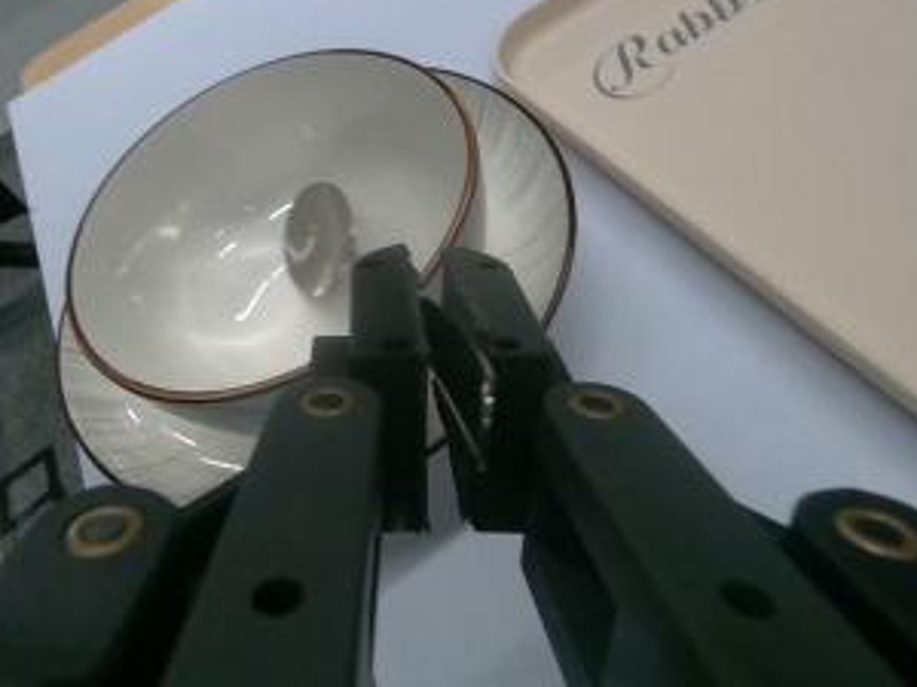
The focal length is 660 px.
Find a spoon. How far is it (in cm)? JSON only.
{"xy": [319, 227], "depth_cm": 20.9}
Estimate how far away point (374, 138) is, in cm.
20.0
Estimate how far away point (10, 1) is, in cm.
146.5
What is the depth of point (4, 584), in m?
0.055
